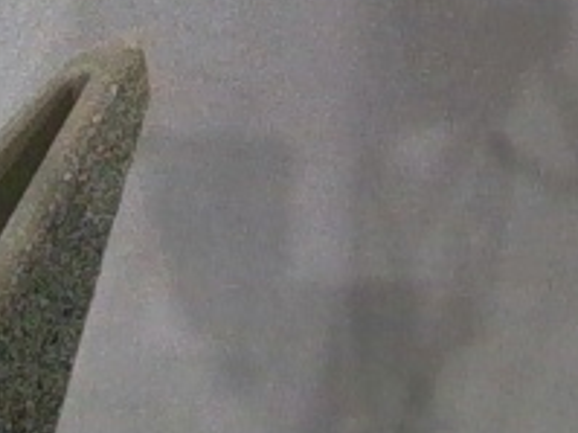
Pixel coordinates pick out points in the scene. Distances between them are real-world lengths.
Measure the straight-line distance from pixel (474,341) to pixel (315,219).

about 0.072 metres

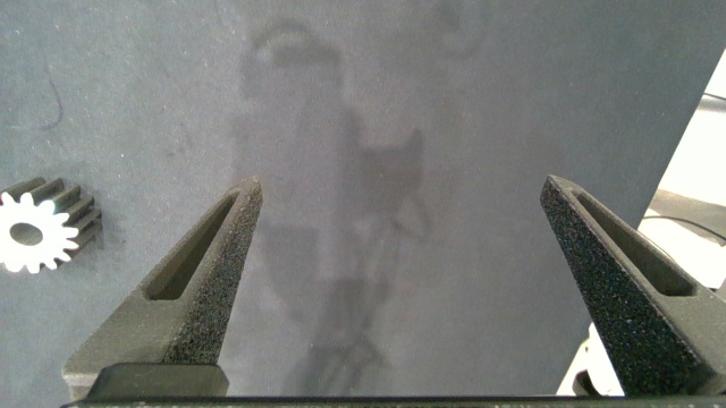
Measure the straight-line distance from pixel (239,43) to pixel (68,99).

about 0.104 metres

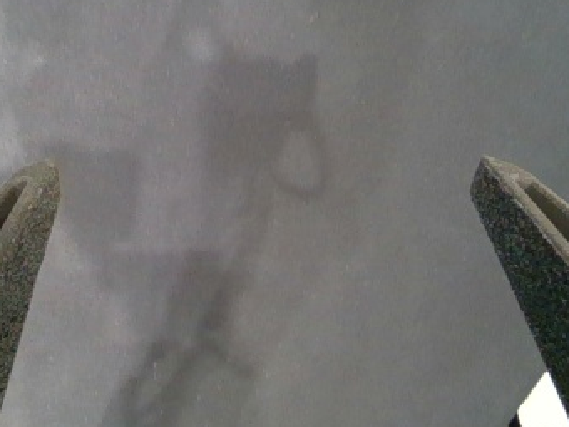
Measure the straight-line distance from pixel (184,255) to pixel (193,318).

about 0.044 metres

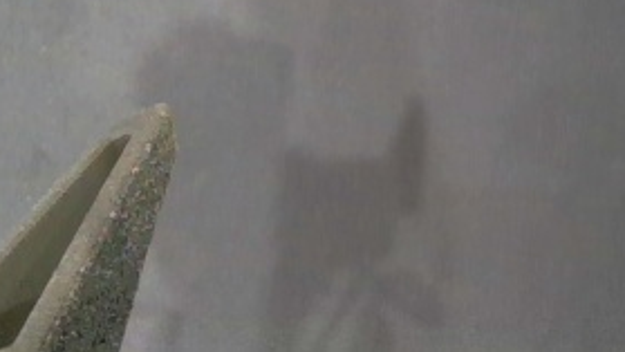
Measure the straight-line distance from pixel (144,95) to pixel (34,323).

about 0.246 metres

